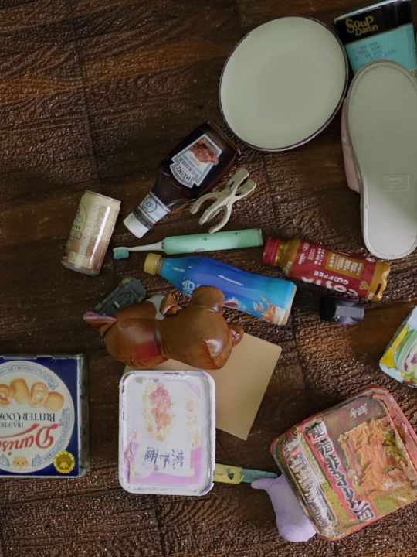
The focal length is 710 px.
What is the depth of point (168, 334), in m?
0.923
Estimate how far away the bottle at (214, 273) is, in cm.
101.5
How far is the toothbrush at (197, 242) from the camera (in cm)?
103.9
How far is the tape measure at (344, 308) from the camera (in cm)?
99.7
